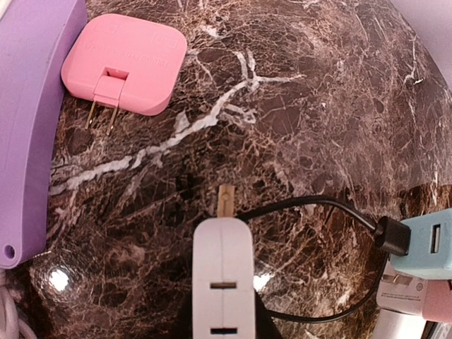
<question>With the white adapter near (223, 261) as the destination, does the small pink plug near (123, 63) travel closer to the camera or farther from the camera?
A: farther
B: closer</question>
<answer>B</answer>
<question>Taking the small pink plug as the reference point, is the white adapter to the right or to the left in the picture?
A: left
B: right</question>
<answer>B</answer>
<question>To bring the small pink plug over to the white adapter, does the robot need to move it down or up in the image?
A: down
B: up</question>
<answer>A</answer>
